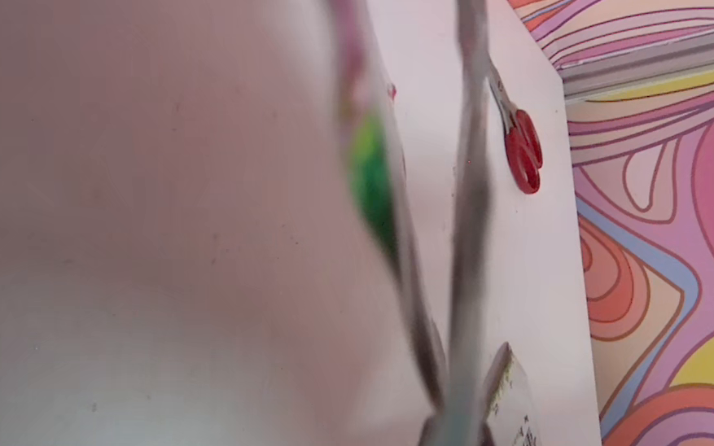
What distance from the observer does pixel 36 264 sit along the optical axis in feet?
0.440

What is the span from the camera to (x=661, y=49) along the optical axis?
0.595 m

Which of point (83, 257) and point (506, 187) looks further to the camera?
point (506, 187)

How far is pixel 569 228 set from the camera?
1.758ft

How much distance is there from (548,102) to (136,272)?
1.559 feet

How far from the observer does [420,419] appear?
261 mm

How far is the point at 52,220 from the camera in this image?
13.7cm

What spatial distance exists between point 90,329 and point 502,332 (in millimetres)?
265

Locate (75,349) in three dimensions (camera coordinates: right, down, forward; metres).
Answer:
(-0.061, 0.025, 0.140)

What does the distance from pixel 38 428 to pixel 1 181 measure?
1.93 inches

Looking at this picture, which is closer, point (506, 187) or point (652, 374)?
point (506, 187)

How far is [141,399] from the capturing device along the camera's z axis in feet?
0.502

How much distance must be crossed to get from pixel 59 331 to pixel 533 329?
338 mm

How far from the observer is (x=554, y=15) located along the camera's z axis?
549 mm

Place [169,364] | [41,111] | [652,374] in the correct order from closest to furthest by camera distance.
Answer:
[41,111] < [169,364] < [652,374]

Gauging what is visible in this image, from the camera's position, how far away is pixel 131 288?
152 millimetres

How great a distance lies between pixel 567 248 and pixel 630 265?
5.75 inches

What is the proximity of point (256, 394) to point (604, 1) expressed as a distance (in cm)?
51.8

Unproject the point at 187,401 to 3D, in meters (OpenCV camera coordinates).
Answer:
(-0.043, 0.043, 0.164)

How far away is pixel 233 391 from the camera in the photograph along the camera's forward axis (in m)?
0.176

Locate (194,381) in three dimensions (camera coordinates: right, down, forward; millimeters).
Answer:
(-42, 39, 166)

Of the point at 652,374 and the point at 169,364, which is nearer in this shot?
the point at 169,364

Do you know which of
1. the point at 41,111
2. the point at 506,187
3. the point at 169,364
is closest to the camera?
the point at 41,111
